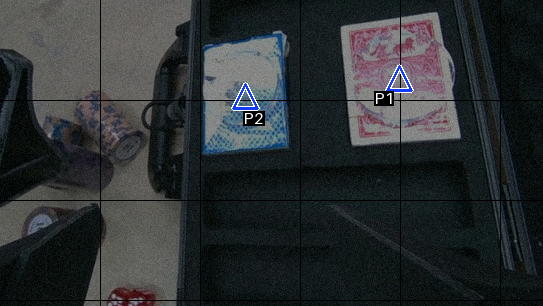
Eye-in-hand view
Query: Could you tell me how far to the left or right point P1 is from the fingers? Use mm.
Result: 123 right
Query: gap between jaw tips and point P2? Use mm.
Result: 155
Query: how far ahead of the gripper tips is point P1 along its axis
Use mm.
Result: 123
